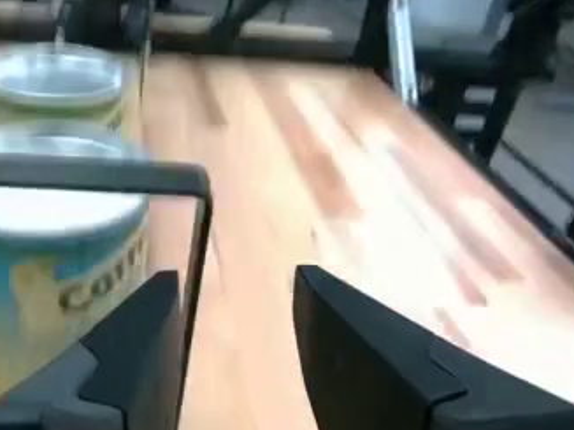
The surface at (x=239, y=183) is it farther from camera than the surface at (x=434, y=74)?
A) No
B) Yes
A) No
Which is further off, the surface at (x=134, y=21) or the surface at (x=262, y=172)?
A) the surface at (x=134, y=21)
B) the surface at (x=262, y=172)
A) the surface at (x=134, y=21)
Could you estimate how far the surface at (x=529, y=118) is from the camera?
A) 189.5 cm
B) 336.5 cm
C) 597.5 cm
B) 336.5 cm
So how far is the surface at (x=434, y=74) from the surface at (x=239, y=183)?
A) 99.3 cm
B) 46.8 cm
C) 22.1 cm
B) 46.8 cm
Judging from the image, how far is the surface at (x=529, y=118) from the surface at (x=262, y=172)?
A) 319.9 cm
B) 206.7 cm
A) 319.9 cm
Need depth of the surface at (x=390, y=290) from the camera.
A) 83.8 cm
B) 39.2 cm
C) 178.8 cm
B) 39.2 cm
